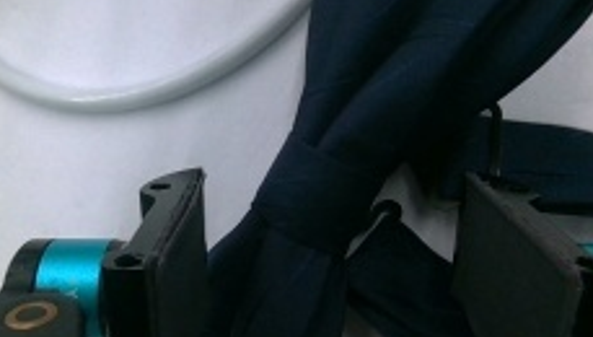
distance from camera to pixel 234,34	0.125 meters
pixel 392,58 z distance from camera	0.091 meters
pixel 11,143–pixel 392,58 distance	0.102 meters
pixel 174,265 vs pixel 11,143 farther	pixel 11,143
